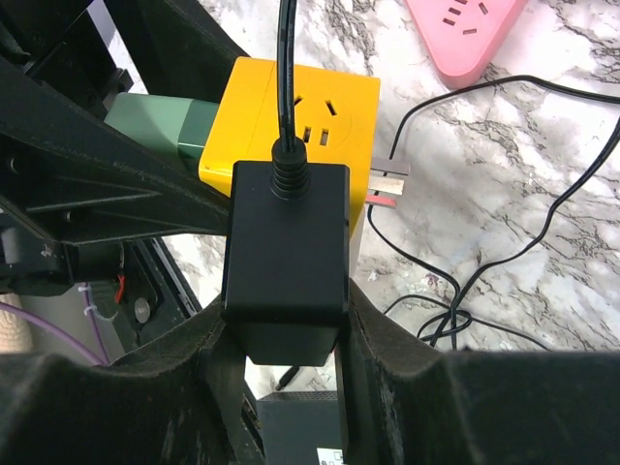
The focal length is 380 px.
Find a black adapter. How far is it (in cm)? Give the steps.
Pixel: (285, 286)
Edge pixels: (225, 261), (348, 266)
Span in pixels = sqrt((348 - 225)^2 + (266 - 261)^2) = 123 px
Real span ≈ 2.9 cm
Distance = focal length * real span / span in pixels = 380 * 2.9 / 123 = 9.0 cm
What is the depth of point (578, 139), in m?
0.219
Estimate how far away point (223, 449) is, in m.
0.090
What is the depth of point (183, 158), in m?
0.145
